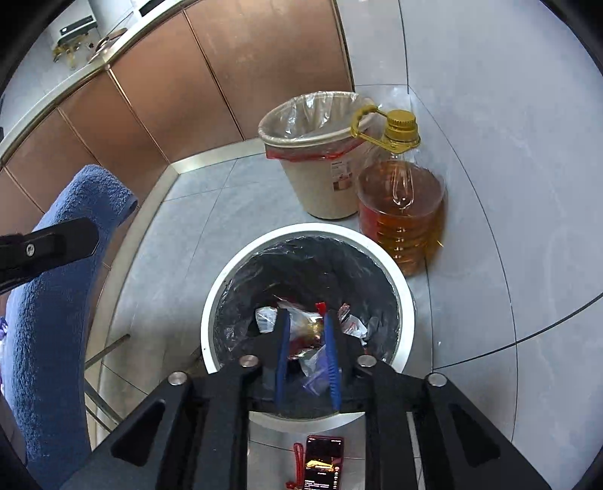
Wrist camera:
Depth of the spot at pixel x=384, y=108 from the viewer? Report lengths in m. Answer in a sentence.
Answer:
From the lens, the spot at pixel x=384, y=108 is about 0.463 m away.
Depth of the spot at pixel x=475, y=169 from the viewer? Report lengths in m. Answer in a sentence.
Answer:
From the lens, the spot at pixel x=475, y=169 is about 0.216 m away.
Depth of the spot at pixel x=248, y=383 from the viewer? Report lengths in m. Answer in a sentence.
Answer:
From the lens, the spot at pixel x=248, y=383 is about 0.068 m away.
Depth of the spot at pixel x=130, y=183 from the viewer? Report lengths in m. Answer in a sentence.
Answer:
From the lens, the spot at pixel x=130, y=183 is about 0.744 m away.
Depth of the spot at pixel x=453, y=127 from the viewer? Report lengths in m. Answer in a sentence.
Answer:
From the lens, the spot at pixel x=453, y=127 is about 0.251 m away.
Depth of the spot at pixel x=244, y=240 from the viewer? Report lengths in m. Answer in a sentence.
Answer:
From the lens, the spot at pixel x=244, y=240 is about 0.676 m away.
